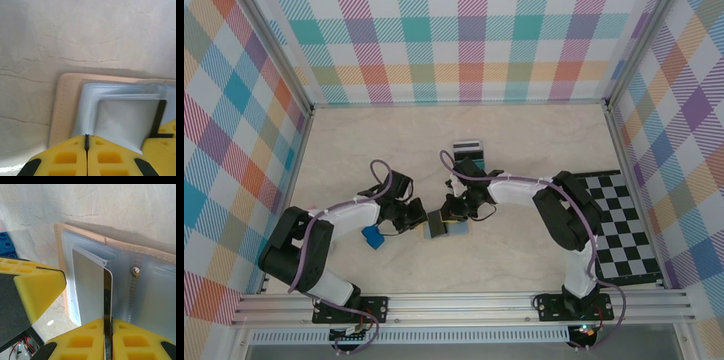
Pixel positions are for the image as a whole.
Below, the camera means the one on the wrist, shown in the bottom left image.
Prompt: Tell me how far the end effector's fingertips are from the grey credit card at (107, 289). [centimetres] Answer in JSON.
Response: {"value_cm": 2.6}

